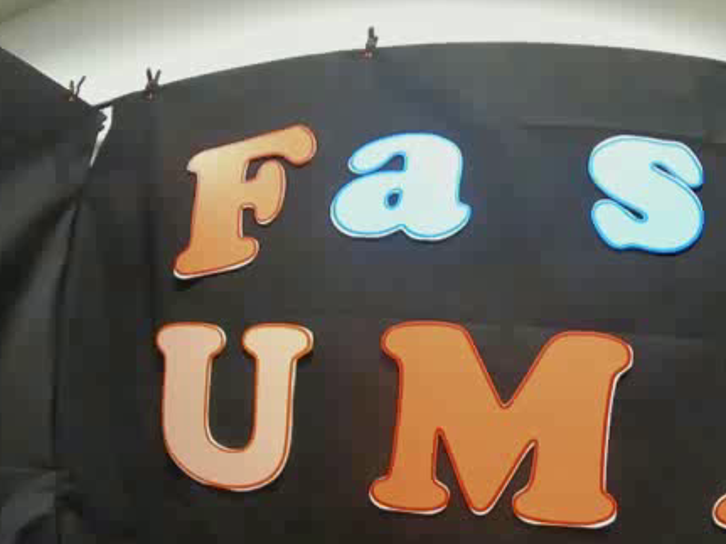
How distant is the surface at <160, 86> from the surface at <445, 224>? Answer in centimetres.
roughly 83.5 centimetres
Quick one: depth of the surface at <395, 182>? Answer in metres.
roughly 0.929 metres
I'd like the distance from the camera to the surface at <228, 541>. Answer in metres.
roughly 0.805 metres
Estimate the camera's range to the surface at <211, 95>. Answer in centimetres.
roughly 114.6 centimetres
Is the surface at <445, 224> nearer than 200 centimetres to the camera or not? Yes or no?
yes
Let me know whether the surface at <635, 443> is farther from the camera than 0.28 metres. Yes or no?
yes
